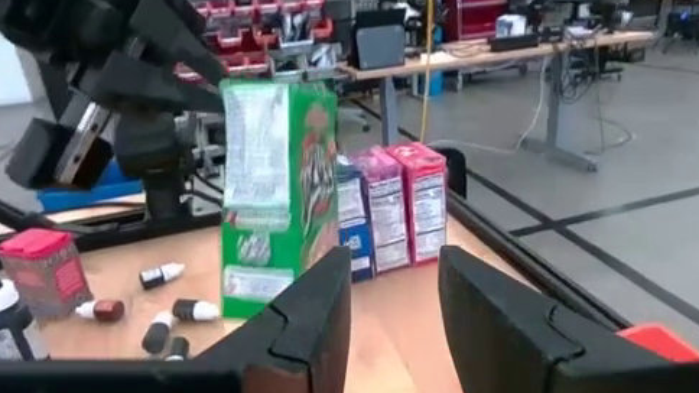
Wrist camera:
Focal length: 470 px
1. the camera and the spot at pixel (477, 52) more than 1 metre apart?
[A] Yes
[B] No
A
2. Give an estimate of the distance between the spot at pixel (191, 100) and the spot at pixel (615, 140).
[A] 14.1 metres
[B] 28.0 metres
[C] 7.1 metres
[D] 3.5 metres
D
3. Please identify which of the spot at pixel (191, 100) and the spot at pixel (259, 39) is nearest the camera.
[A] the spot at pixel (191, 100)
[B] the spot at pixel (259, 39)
A
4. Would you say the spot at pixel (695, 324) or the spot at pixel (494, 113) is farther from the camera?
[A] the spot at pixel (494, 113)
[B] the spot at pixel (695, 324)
A
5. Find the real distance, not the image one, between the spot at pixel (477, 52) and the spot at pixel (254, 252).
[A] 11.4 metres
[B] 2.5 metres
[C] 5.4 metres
B
